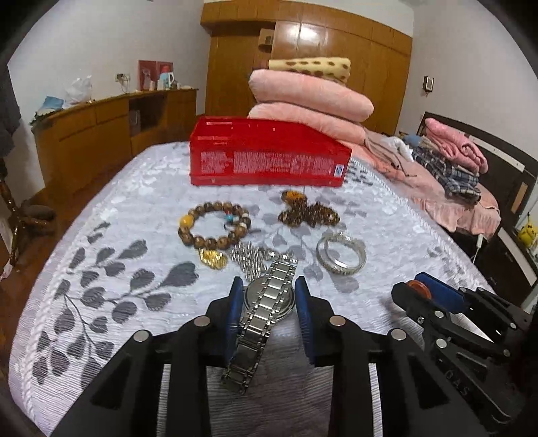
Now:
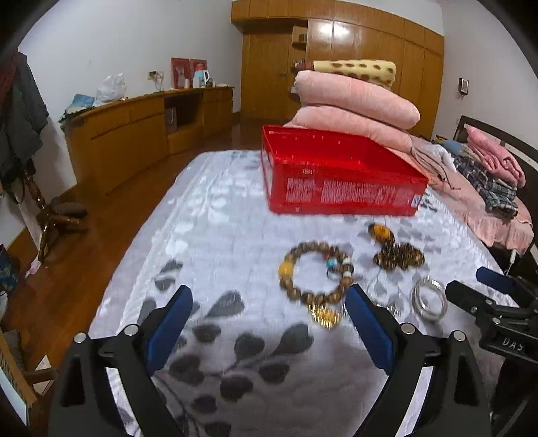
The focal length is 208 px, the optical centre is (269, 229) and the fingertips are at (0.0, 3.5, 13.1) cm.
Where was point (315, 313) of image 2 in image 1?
[203, 254]
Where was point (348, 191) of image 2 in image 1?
[260, 161]
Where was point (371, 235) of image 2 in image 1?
[283, 199]
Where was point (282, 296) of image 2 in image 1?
[179, 242]
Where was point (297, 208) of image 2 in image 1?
[213, 179]
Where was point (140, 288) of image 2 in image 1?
[76, 242]
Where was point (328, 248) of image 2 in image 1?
[230, 207]
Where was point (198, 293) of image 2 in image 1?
[115, 242]
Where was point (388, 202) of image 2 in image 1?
[306, 171]
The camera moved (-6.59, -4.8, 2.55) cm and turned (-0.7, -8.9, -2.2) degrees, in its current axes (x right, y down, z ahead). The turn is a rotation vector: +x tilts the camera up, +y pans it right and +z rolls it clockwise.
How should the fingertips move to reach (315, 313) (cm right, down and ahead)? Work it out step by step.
In image 1: (203, 254)
Lens distortion: too large to triangulate
Estimated depth ≈ 14.9 cm
Right of the camera ≈ 3.6 cm
Down from the camera ≈ 6.5 cm
Offset = (right, down, depth) - fingertips = (3.6, 6.5, 14.9) - (0.0, 3.5, 13.1) = (3.6, 3.0, 1.8) cm
If I closed now, would that point be between the fingertips? no
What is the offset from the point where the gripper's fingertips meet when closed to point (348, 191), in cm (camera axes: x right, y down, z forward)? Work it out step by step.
In image 1: (260, 161)
Lens distortion: too large to triangulate
Estimated depth ≈ 24.2 cm
Right of the camera ≈ 9.9 cm
Down from the camera ≈ -4.6 cm
Offset = (right, down, depth) - fingertips = (9.9, -4.6, 24.2) - (0.0, 3.5, 13.1) = (9.9, -8.1, 11.1) cm
If I closed now, would that point be between the fingertips? no
